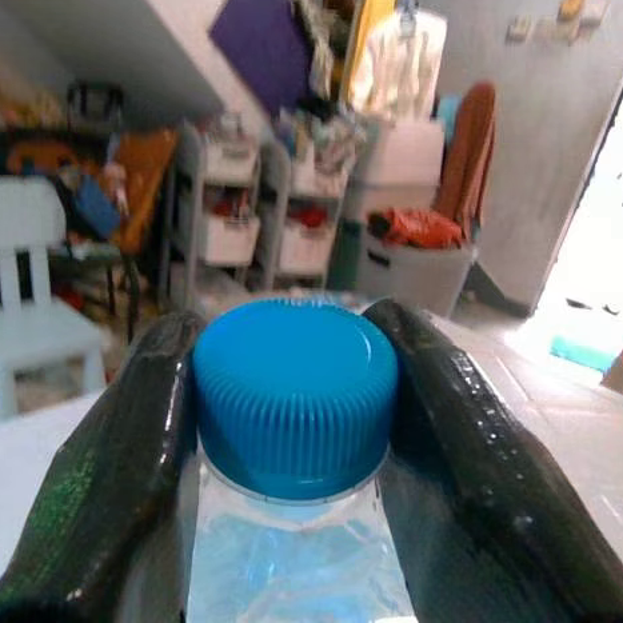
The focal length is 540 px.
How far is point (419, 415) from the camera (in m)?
0.071
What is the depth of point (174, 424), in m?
0.068
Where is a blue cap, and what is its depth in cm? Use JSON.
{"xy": [296, 376], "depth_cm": 7.4}
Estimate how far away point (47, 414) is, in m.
0.393
